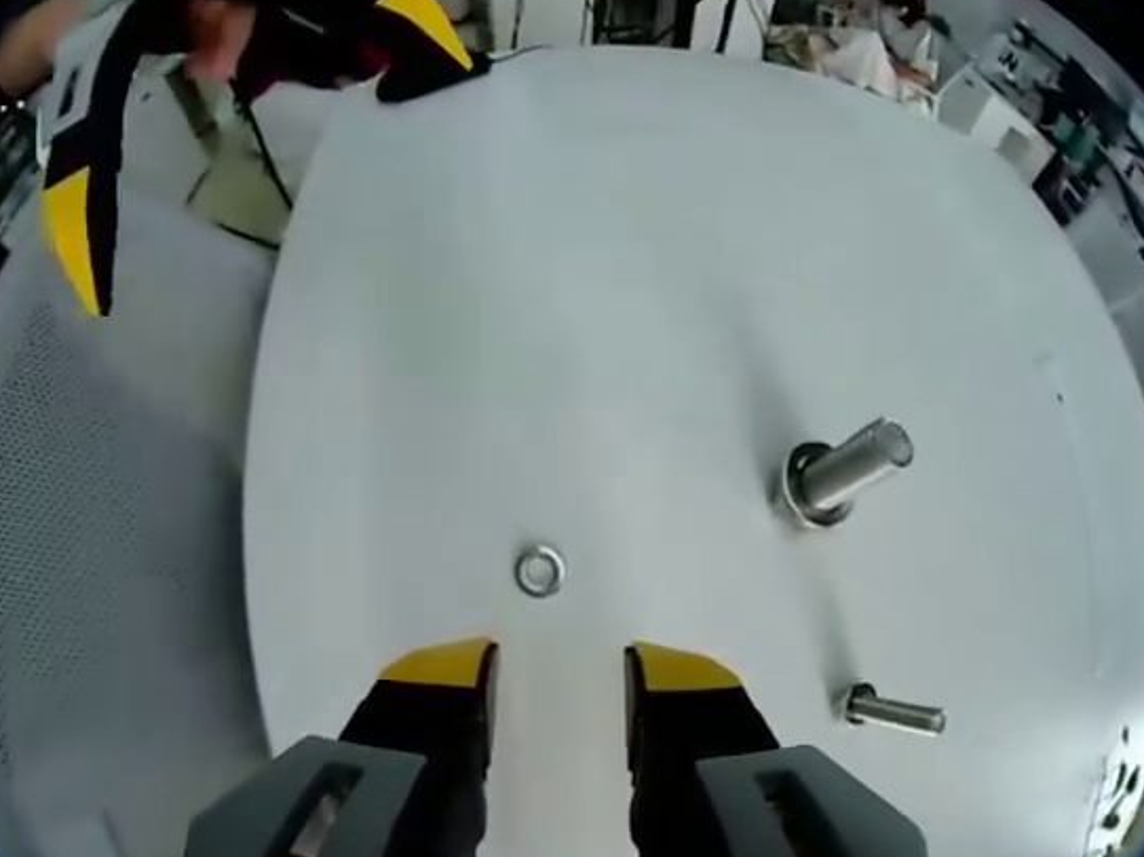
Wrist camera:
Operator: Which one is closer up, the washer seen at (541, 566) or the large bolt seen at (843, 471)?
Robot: the large bolt
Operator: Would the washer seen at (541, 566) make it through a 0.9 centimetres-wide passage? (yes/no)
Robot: no
